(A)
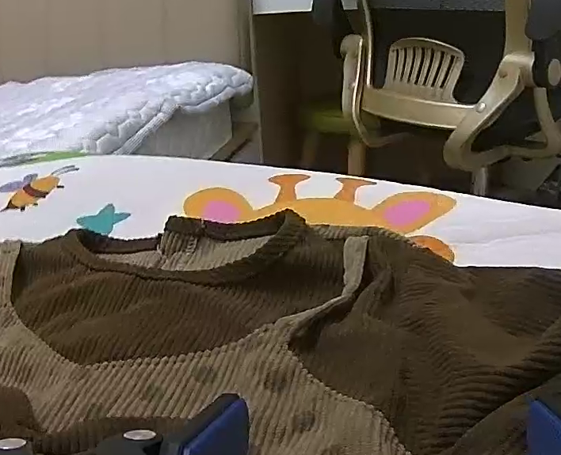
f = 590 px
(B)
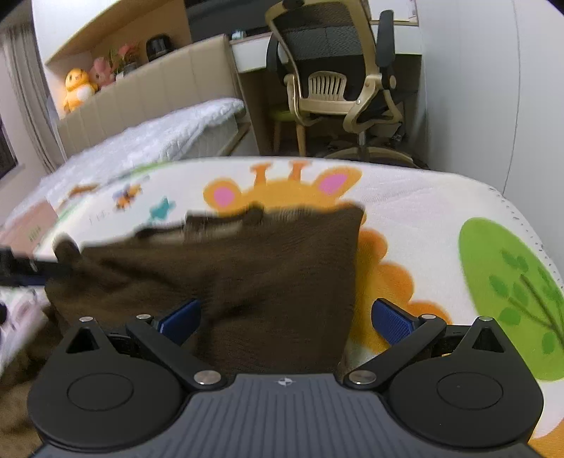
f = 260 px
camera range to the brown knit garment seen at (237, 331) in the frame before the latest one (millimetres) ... 244
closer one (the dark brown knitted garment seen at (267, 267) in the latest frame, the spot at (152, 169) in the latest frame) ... dark brown knitted garment seen at (267, 267) in the latest frame
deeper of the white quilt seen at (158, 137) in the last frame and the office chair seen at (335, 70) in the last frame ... office chair
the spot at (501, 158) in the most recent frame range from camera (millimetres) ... 543
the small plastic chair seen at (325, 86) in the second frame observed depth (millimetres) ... 913
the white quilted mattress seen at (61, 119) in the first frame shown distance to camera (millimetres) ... 859
